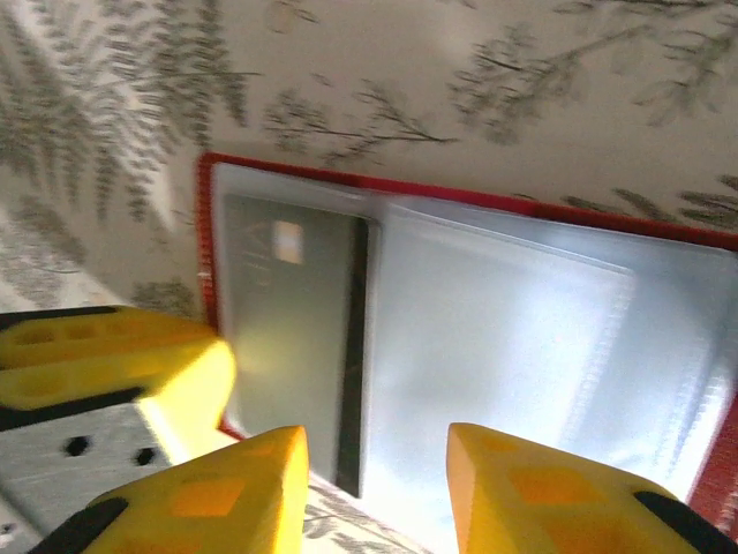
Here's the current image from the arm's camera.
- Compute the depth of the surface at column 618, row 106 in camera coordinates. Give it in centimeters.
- 9.4 cm or so.
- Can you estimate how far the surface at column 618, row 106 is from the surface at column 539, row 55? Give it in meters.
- Somewhere around 0.020 m.
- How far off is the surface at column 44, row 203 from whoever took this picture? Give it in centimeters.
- 19.6 cm from the camera.
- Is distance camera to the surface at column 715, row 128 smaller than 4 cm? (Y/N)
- N
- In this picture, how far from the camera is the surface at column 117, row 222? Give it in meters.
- About 0.176 m from the camera.
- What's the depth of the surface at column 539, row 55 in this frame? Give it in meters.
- Approximately 0.098 m.
